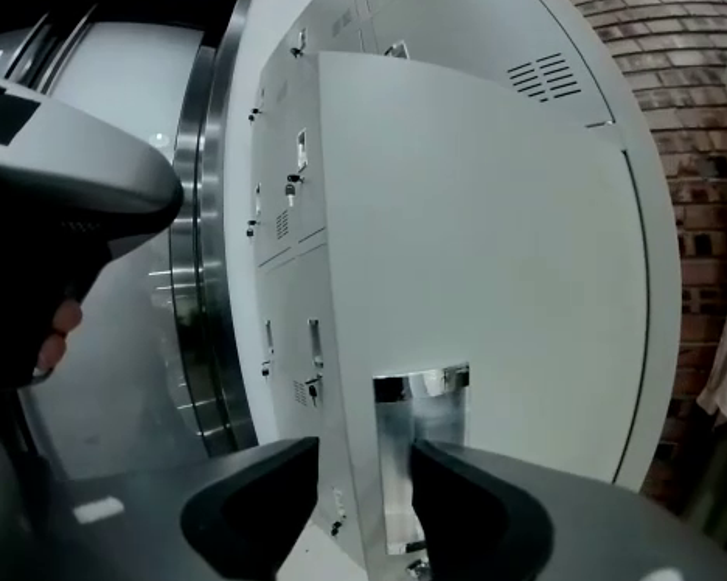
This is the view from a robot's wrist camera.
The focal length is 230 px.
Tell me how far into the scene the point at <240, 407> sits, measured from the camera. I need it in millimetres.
660 millimetres.
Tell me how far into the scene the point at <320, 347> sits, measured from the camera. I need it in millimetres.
477 millimetres.
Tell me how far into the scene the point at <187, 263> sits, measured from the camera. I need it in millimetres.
779 millimetres.
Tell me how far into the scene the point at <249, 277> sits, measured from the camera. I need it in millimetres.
750 millimetres.
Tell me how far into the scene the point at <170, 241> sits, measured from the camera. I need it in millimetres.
752 millimetres.
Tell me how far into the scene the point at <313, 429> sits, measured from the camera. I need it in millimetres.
530 millimetres.
